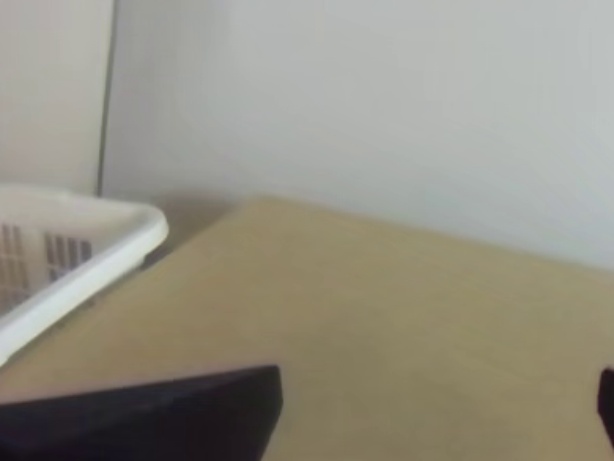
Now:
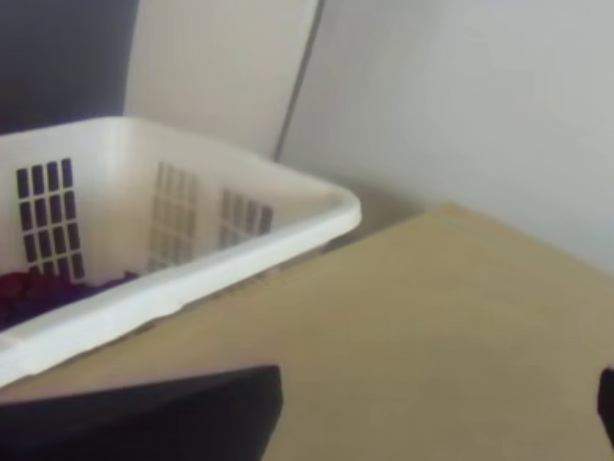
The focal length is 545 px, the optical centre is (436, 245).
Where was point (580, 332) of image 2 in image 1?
[400, 294]
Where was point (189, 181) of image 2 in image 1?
[13, 233]
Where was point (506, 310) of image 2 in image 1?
[322, 289]
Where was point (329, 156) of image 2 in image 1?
[147, 177]
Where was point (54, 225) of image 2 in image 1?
out of view
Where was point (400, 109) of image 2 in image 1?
[203, 115]
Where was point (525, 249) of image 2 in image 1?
[338, 225]
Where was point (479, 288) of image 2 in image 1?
[293, 273]
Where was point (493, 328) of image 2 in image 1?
[310, 308]
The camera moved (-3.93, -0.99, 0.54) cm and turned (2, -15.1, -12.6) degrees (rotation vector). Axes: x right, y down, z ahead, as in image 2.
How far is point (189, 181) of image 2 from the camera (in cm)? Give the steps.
In image 1: (13, 233)
Lens distortion: too large to triangulate
Estimated depth ~ 57.4 cm
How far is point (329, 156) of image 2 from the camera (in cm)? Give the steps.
In image 1: (147, 177)
Lens distortion: too large to triangulate
Estimated depth ~ 85.0 cm
